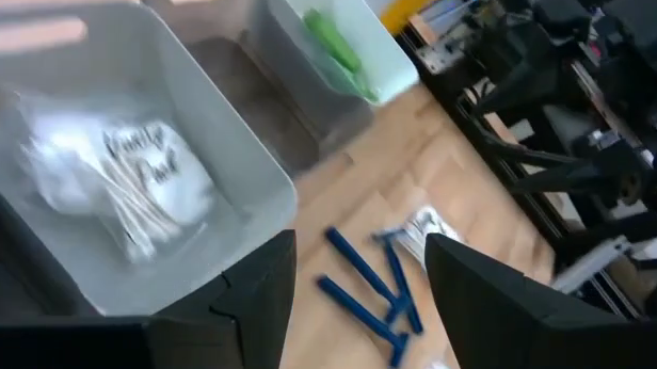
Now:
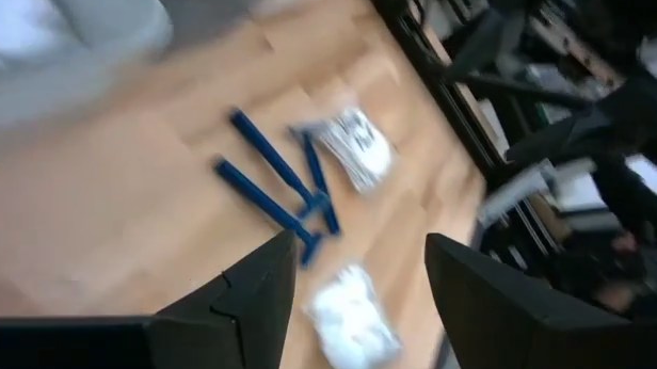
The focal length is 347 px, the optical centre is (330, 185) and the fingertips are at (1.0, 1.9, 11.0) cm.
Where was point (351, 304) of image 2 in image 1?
out of view
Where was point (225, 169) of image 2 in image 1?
[324, 282]
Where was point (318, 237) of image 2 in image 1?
[405, 338]
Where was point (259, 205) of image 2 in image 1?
[354, 313]
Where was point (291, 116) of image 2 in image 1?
[373, 223]
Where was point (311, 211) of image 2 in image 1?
[397, 314]
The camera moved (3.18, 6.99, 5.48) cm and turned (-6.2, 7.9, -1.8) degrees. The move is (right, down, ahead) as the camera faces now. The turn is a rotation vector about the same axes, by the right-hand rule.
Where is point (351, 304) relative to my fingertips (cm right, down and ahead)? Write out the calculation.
Match in image 1: out of view, so can't triangulate
Depth by eye ≈ 29.0 cm
Right of the camera = (x - centre x) * depth / focal length = (351 - 330) * 29.0 / 347 = 1.8 cm
Down from the camera = (y - centre y) * depth / focal length = (304 - 185) * 29.0 / 347 = 9.9 cm
From the fingertips = (right, down, depth) - fingertips = (1.8, 9.9, 29.0) - (1.0, 1.9, 11.0) = (0.8, 8.0, 18.0) cm
Would closing now pinch that exact spot? no
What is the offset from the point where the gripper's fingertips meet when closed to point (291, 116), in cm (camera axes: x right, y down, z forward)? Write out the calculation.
Match in image 1: (373, 223)
Lens distortion: small
With the camera's turn undone = (373, 223) rotated by (6.2, -7.9, 1.8) degrees = (324, 186)
Parallax in y = 186 - 116 = 70 px
Pixels from centre = 186 - 185 = 1 px
Depth = (focal length * move down - pixels from centre * move ahead) / parallax = (347 * 6.99 - 1 * 5.48) / 70 = (2425.53 - 5.48) / 70 = 2420.05 / 70 = 34.6 cm
Right of the camera = (x - centre x) * depth / focal length = (291 - 330) * 34.6 / 347 = -3.9 cm
Down from the camera = (y - centre y) * depth / focal length = (116 - 185) * 34.6 / 347 = -6.9 cm
From the fingertips = (right, down, depth) - fingertips = (-3.9, -6.9, 34.6) - (1.0, 1.9, 11.0) = (-4.9, -8.8, 23.6) cm
Would closing now pinch that exact spot? no
